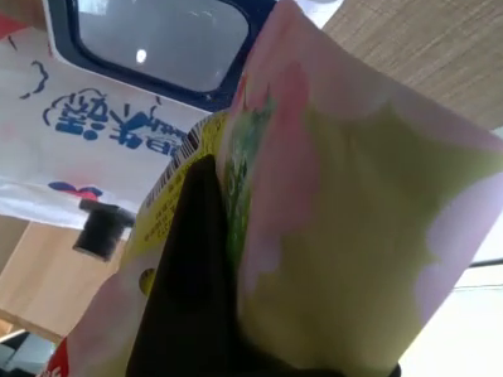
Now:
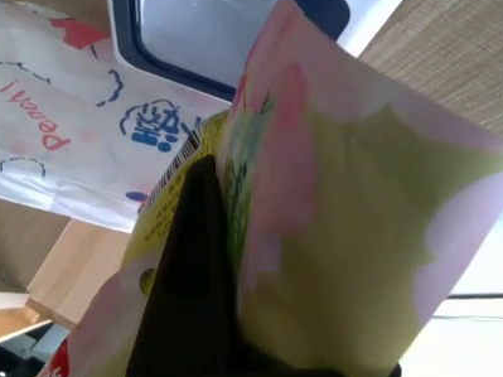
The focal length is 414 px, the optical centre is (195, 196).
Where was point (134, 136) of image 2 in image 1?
[58, 126]
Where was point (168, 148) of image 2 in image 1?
[94, 136]
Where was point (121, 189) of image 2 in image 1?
[44, 180]
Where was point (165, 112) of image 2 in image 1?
[93, 101]
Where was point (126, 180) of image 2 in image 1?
[51, 171]
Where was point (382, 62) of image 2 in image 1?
hidden
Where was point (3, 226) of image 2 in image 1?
out of view
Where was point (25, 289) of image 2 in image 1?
out of view
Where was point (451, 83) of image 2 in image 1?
[358, 50]
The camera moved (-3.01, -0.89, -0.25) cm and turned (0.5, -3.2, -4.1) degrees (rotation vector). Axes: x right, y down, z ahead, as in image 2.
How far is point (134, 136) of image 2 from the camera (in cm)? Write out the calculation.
In image 1: (58, 126)
Lens distortion: small
With the camera's turn undone = (58, 126) rotated by (-0.5, 3.2, 4.1) degrees = (88, 122)
Shift in x = 88 − 134 = -46 px
Pixels from centre = 88 − 195 = -107 px
Depth = (focal length × move right − pixels from centre × move ahead) ÷ shift = (414 × (-3.01) − (-107) × (-0.25)) ÷ (-46) = (-1246.14 − 26.75) ÷ (-46) = -1272.89 ÷ (-46) = 27.7 cm
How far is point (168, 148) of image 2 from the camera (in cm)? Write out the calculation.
In image 1: (94, 136)
Lens distortion: small
With the camera's turn undone = (94, 136) rotated by (-0.5, 3.2, 4.1) degrees = (123, 134)
Shift in x = 123 − 168 = -45 px
Pixels from centre = 123 − 195 = -72 px
Depth = (focal length × move right − pixels from centre × move ahead) ÷ shift = (414 × (-3.01) − (-72) × (-0.25)) ÷ (-45) = (-1246.14 − 18) ÷ (-45) = -1264.14 ÷ (-45) = 28.1 cm
